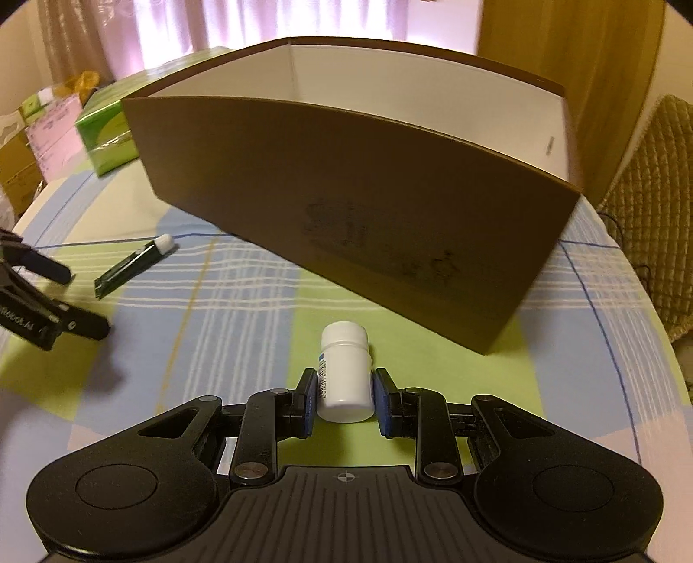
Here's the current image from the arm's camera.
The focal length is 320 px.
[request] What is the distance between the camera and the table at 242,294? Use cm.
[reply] 21.6
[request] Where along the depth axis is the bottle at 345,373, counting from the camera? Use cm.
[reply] 13.1
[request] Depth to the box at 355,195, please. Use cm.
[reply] 15.0
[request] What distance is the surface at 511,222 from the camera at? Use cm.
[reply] 11.3
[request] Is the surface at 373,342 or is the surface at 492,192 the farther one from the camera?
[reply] surface at 373,342
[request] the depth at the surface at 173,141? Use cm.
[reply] 19.9
